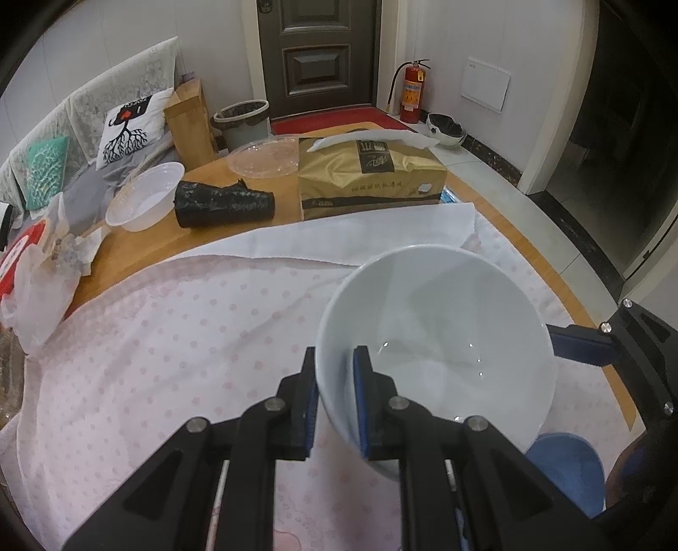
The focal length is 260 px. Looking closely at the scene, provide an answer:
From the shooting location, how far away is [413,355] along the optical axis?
6.03 inches

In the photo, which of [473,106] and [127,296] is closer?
[127,296]

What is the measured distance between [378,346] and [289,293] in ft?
0.34

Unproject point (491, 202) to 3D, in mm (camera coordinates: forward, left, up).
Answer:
(1062, -746, 413)

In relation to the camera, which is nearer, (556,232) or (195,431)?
(195,431)

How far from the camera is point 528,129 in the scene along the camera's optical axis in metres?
0.90

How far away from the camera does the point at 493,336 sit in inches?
5.21

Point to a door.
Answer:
(318, 55)

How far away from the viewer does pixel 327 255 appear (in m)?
0.24

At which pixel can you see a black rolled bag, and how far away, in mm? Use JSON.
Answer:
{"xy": [225, 204], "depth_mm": 256}

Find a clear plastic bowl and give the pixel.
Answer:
(144,195)

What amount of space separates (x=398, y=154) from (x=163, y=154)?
83.1 centimetres

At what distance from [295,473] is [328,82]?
2082mm

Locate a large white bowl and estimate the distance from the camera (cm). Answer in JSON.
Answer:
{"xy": [445, 339], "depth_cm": 15.1}

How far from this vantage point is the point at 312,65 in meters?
1.30

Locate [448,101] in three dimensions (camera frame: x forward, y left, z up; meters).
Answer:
(1.265, -0.722, 1.213)

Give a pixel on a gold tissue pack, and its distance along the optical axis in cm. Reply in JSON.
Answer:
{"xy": [369, 174], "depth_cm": 23.5}

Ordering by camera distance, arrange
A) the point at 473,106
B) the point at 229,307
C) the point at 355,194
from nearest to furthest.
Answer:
the point at 229,307 < the point at 355,194 < the point at 473,106

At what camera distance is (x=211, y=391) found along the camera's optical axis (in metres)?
0.18

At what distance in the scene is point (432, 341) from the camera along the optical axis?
0.15 meters

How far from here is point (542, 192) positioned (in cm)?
116.8

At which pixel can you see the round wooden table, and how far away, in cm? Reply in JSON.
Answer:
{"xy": [140, 250], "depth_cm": 26.5}

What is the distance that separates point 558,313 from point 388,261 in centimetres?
23.1
